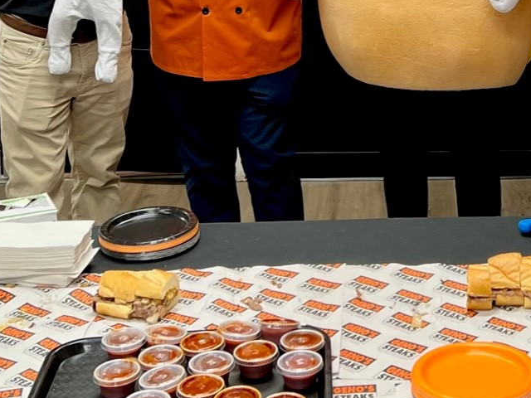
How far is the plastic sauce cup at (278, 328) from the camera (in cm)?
143.3
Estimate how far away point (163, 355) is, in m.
1.382
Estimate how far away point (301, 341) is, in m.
1.408
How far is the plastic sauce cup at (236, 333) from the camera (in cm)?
142.6
